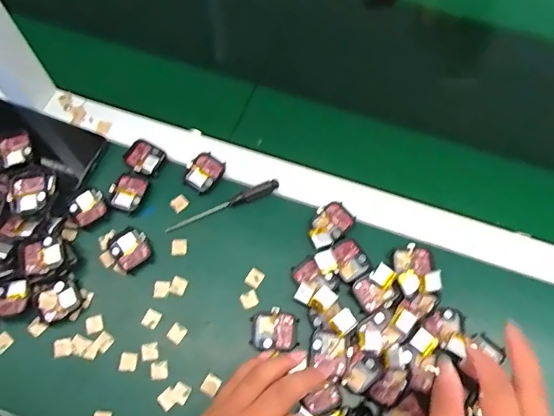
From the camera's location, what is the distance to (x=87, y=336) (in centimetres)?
45.9

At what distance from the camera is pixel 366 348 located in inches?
17.69

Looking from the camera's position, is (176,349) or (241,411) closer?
(241,411)

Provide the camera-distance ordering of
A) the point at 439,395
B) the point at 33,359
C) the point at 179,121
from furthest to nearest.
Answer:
1. the point at 179,121
2. the point at 33,359
3. the point at 439,395

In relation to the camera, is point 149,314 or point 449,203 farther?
point 449,203

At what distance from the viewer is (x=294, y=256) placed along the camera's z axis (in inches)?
19.14

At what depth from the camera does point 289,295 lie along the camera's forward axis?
18.67 inches

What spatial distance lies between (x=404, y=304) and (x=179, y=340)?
22.9 cm

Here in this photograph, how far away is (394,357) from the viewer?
43.6cm

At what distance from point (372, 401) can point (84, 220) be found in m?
0.352

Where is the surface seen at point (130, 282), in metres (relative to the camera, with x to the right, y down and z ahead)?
(-0.154, 0.078, 0.484)

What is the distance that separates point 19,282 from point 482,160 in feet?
1.830

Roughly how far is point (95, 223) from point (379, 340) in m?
0.323

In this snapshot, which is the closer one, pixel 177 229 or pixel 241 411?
pixel 241 411

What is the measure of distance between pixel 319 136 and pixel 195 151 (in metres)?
0.146

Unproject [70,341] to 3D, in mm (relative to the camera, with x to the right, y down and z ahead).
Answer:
(-204, 132, 458)

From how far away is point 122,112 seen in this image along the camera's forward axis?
0.563 meters

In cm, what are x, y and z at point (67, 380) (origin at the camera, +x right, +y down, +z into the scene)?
(-20.2, 16.6, 44.6)

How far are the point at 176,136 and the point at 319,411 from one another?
33.9cm

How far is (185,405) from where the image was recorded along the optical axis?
1.430 ft

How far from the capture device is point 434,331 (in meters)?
0.455

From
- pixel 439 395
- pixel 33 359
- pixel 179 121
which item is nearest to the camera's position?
pixel 439 395

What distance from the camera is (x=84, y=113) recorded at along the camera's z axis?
558 millimetres
